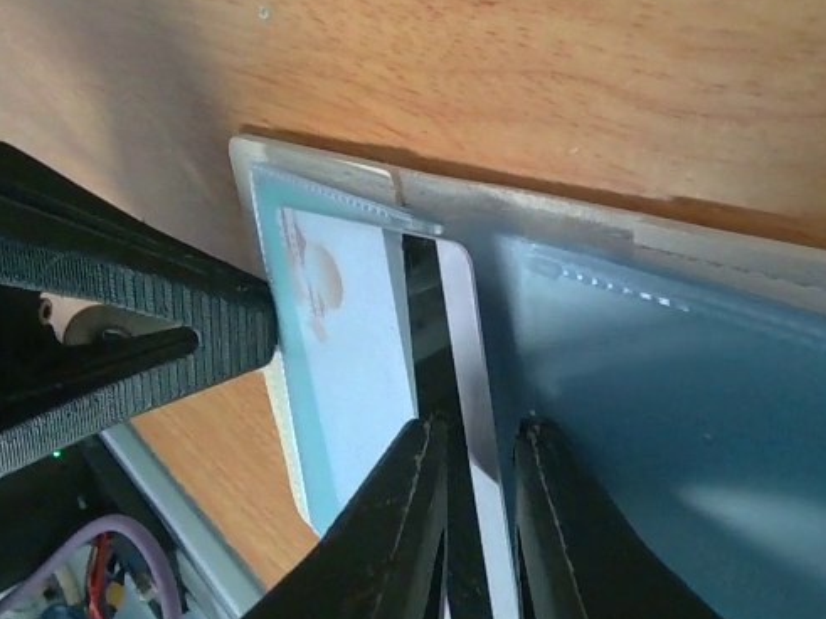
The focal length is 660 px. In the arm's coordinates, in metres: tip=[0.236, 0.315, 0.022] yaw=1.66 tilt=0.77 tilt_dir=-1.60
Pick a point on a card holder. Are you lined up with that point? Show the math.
Card holder: pixel (752, 409)
Spot straight below the gripper: (512, 431)
Gap right in the image ≈ 0.033 m
Gap up in the image ≈ 0.020 m
Image right, in the arm's axes = (cos(yaw), sin(yaw)) = (cos(1.66), sin(1.66)) = (-0.089, 0.996)
Image up, in the arm's axes = (-sin(yaw), cos(yaw)) = (-0.996, -0.089)
Move = gap right * image right + gap up * image up = 0.033 * (-0.089, 0.996) + 0.020 * (-0.996, -0.089) = (-0.023, 0.031) m
Target = tip + move = (0.236, 0.315) + (-0.023, 0.031) = (0.213, 0.346) m
Distance to move = sqrt((-0.023)^2 + 0.031^2) = 0.039 m
Lined up (within 0.02 m)? 0.039 >= 0.02, so no
